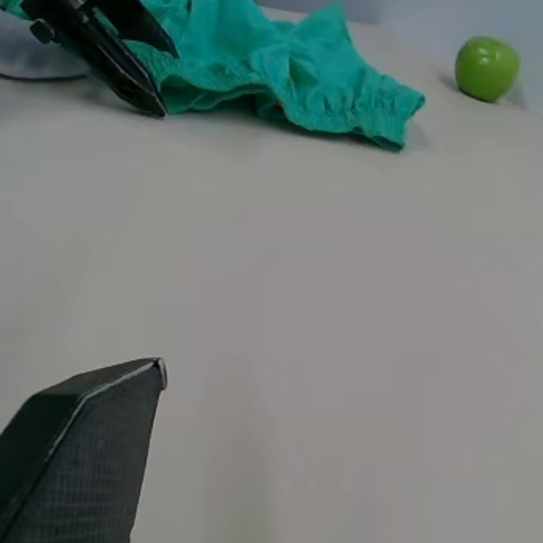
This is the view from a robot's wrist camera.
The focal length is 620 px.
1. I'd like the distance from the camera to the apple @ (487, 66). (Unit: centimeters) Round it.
70cm
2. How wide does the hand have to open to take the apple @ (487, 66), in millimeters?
69mm
